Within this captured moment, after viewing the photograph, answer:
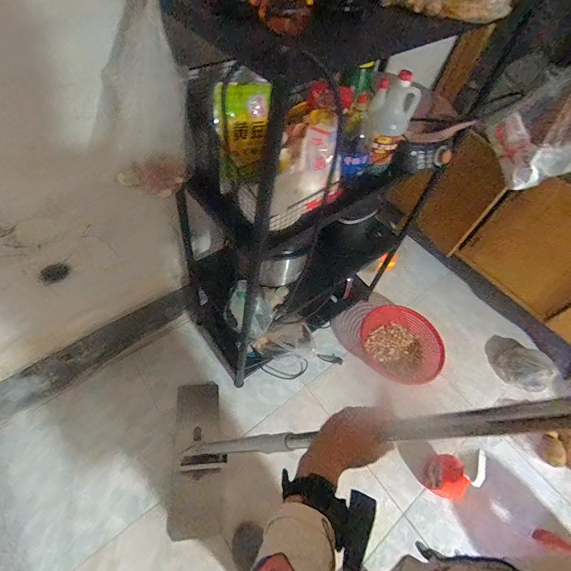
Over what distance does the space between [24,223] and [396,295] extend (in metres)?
1.506

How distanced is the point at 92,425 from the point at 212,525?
51.4cm

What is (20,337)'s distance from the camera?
0.899 meters

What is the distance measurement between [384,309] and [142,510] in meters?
1.127

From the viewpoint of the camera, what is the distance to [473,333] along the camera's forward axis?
1.599 meters

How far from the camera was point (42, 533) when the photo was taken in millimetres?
1013

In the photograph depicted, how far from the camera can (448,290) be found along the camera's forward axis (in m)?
1.712

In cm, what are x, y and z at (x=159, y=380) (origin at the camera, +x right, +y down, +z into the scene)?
(-46.8, 34.7, 126.6)

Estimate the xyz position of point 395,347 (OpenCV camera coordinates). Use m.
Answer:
(0.460, 0.252, 1.478)

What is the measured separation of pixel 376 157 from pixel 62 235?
0.729 meters

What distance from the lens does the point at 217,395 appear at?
1287 mm

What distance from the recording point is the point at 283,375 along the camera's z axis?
1.354 metres

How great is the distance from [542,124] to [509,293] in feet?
2.592

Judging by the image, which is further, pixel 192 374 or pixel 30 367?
pixel 192 374

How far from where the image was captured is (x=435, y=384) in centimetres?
142.6

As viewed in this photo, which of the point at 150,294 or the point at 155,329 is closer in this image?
the point at 150,294

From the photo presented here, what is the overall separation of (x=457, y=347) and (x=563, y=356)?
47.3 centimetres

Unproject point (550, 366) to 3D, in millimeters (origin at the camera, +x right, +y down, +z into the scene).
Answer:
(1068, 316, 1457)

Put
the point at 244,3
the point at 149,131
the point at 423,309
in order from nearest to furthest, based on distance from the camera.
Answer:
the point at 244,3 → the point at 149,131 → the point at 423,309

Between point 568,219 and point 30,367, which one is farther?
point 568,219

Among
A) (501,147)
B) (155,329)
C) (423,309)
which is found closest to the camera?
(501,147)

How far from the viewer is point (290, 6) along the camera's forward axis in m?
0.370

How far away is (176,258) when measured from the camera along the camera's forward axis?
3.431 feet
